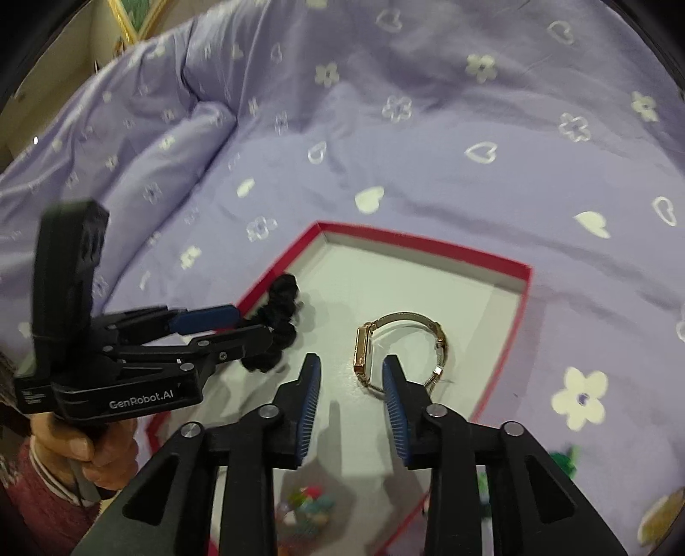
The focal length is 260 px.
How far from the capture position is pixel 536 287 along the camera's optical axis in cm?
15.9

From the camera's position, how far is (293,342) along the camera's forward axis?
215 mm

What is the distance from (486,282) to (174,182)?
65.0 centimetres

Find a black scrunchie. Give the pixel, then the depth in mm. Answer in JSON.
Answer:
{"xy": [281, 317], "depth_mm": 209}

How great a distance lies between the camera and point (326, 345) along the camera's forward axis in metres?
0.203

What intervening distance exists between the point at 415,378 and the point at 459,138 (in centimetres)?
27.4

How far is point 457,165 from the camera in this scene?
24.4 cm

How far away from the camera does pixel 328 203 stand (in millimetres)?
314

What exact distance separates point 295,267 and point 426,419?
0.219 meters

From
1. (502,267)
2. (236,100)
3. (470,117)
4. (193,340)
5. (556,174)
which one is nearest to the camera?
(193,340)

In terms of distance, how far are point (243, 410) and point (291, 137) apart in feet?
1.431

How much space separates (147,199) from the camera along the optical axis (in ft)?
1.467

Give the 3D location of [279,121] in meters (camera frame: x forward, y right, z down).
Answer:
(0.420, -0.133, -0.334)

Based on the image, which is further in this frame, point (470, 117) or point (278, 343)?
point (470, 117)

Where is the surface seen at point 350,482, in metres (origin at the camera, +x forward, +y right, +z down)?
(0.130, 0.001, 0.115)

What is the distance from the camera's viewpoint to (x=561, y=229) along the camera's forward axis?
0.539ft

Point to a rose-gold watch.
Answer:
(398, 351)

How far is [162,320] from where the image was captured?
15.9cm
